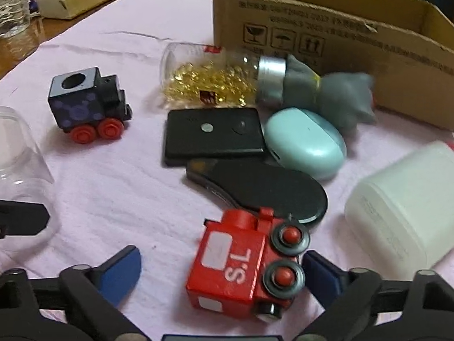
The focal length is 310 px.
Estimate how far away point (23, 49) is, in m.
0.33
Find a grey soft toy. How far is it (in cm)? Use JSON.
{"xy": [335, 93], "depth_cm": 19.9}
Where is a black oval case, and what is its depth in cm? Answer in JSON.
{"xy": [261, 192], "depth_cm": 17.2}
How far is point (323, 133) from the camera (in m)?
0.19
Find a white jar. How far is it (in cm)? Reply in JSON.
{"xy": [418, 208], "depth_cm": 13.3}
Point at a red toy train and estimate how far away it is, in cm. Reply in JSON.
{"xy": [247, 266], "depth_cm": 12.7}
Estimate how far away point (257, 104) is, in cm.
22.8
